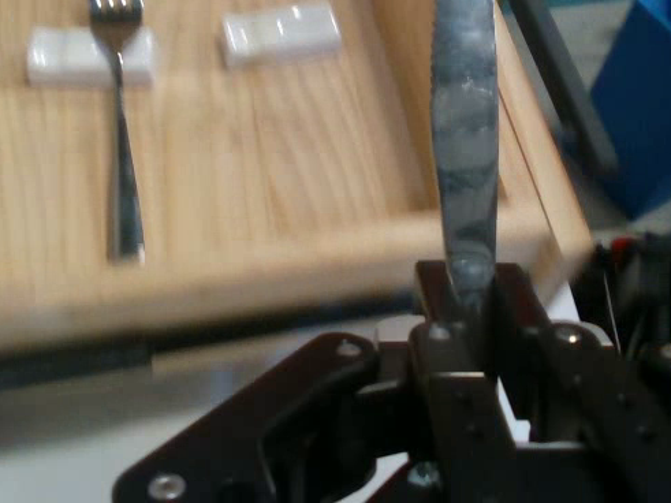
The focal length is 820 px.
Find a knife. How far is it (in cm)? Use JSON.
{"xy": [463, 37], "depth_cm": 17.4}
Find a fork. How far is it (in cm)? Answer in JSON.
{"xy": [115, 11], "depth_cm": 51.2}
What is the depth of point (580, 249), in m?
0.39
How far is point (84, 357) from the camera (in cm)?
38.9
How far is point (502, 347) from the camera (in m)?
0.16
